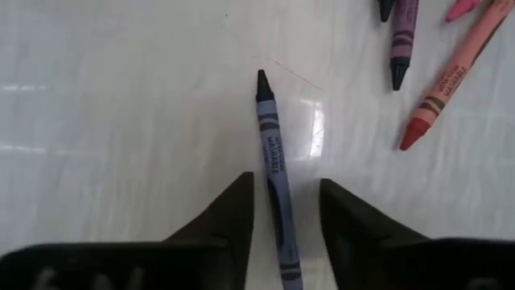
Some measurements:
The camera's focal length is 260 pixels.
Query: Which of the purple crayon located at 406,14 or the blue crayon located at 265,99 would a wiper moving upward from the image's bottom border reach sooner? Format: JSON
Result: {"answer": "the blue crayon"}
Query: In standard pixel coordinates, does the blue crayon located at 265,99 have a smaller x-coordinate than the purple crayon located at 406,14? Format: JSON
Result: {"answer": "yes"}
Query: To crop this photo so the purple crayon located at 406,14 is cut out but the blue crayon located at 265,99 stays in, which side should be trimmed: right or left? Format: JSON
Result: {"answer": "right"}
Query: If the image is revealed gradually from the bottom up, which of the purple crayon located at 406,14 or the blue crayon located at 265,99 appears first? Format: JSON
Result: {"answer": "the blue crayon"}
